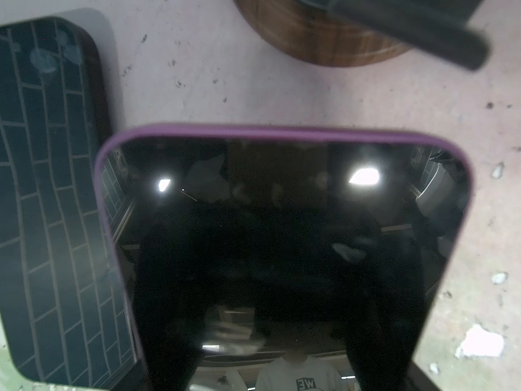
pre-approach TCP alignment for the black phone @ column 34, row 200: 0.101 m left / 0.040 m up.
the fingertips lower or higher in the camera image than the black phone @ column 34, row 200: Lower.
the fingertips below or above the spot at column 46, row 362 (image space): Above.
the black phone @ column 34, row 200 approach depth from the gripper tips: 0.032 m.
